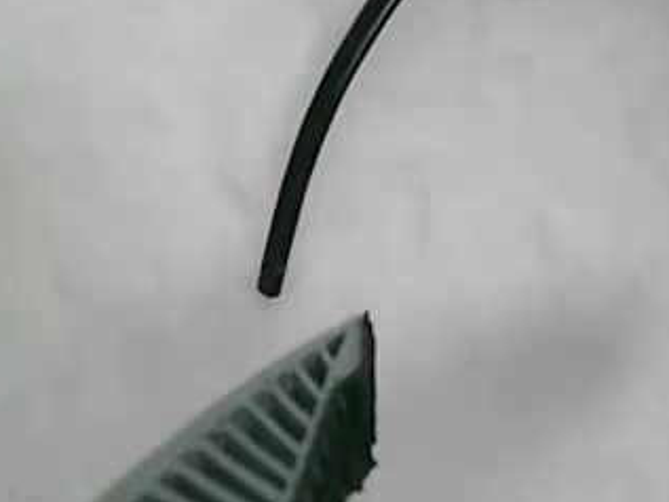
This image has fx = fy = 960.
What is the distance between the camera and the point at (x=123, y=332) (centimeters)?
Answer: ~16.4cm
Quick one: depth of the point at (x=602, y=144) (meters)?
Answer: ~0.142m
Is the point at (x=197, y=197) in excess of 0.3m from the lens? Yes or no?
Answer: no
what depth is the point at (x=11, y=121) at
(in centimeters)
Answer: ~16.7cm
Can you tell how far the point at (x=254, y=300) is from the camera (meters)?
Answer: ~0.158m
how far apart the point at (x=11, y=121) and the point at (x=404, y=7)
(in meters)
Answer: ~0.070m
